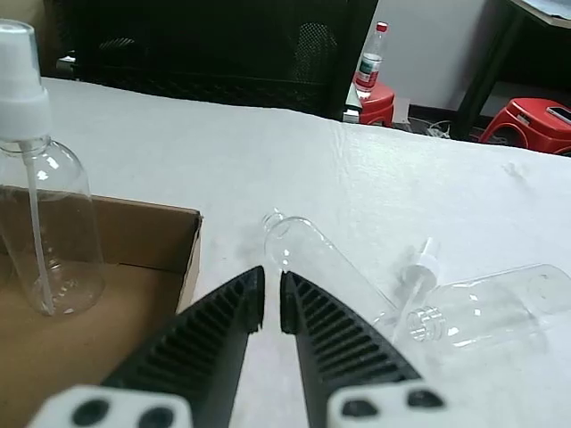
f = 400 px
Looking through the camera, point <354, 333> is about 0.102 metres away.
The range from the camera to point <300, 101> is 0.678 metres.
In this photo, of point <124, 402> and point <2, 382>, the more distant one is point <2, 382>.
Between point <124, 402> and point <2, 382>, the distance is 0.167 metres.
